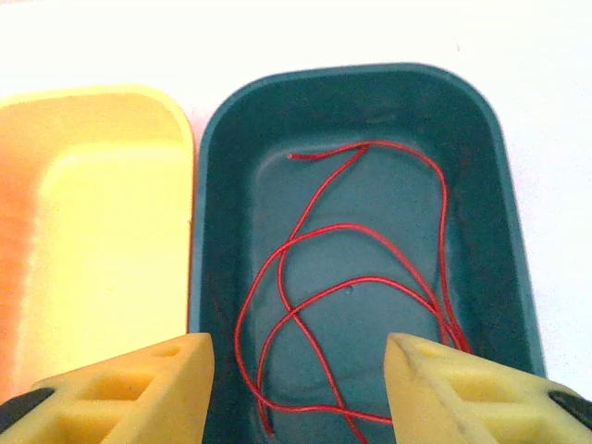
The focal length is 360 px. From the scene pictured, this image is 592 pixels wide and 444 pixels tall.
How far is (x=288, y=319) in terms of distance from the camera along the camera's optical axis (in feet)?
0.766

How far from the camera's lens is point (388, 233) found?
0.245 meters

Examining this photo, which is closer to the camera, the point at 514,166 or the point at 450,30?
the point at 514,166

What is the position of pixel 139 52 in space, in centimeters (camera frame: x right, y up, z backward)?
(-13.2, 14.5, -30.7)

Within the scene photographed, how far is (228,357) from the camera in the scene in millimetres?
215

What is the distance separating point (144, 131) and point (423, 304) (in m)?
0.224

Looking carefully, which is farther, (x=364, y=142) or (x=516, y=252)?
(x=364, y=142)

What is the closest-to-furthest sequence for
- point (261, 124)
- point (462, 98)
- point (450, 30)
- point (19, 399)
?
point (19, 399) → point (462, 98) → point (261, 124) → point (450, 30)

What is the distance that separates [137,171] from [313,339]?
179 millimetres

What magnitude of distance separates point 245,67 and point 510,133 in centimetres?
20.6

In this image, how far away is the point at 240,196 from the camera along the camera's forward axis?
0.815 feet

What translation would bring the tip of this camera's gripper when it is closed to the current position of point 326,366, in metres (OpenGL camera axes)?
(0.019, -0.057, -0.133)

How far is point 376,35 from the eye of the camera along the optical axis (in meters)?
0.286

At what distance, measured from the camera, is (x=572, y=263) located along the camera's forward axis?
23.1 cm

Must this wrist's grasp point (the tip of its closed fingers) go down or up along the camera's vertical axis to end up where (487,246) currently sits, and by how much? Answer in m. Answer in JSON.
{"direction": "up", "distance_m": 0.020}

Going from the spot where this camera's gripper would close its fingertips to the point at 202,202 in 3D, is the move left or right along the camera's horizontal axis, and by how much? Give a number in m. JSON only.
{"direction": "left", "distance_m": 0.051}

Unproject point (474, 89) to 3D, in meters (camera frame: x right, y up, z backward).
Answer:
(0.098, 0.072, -0.196)

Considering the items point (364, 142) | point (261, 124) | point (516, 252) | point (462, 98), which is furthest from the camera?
point (364, 142)

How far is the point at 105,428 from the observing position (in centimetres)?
6.0

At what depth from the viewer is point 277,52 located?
11.51 inches

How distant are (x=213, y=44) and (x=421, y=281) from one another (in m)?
0.248

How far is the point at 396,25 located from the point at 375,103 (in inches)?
4.12

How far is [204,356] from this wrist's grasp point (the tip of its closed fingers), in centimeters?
2.4

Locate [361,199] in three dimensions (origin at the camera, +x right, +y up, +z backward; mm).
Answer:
(46, 16, -252)

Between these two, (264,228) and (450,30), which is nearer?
(264,228)

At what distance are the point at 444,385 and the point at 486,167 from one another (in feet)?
0.535

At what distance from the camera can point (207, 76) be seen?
0.965 feet
